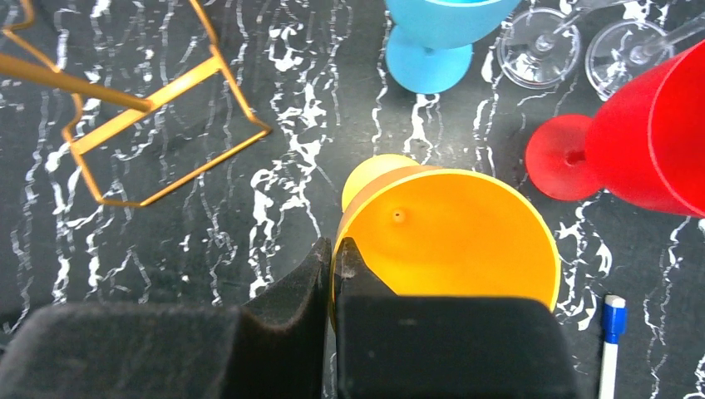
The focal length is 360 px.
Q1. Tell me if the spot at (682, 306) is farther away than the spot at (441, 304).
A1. yes

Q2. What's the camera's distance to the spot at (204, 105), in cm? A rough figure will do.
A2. roughly 34 cm

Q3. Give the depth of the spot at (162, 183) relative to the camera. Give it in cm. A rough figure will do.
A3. roughly 35 cm

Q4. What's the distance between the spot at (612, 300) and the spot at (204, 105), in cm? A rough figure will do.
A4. roughly 40 cm

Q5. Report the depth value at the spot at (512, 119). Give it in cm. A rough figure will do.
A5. roughly 31 cm

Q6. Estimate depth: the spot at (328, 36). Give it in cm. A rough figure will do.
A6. roughly 33 cm

